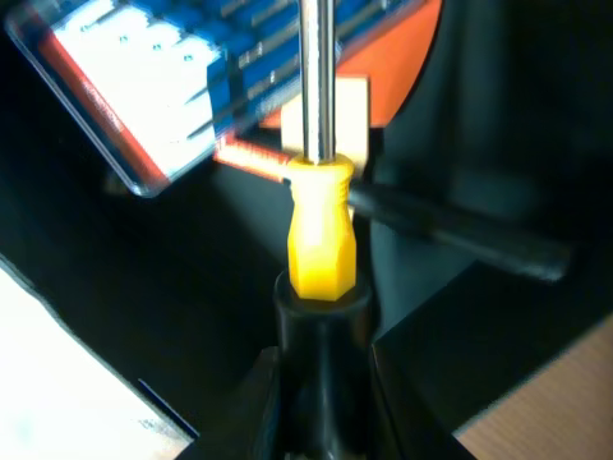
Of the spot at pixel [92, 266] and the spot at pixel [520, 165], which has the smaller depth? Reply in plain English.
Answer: Pretty sure it's the spot at pixel [92, 266].
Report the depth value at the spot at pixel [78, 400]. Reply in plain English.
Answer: The depth is 0.206 metres.
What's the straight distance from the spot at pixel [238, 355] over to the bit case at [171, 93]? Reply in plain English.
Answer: Estimated: 0.108 metres.
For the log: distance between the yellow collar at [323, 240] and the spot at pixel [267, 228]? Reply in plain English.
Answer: Straight line: 0.115 metres.
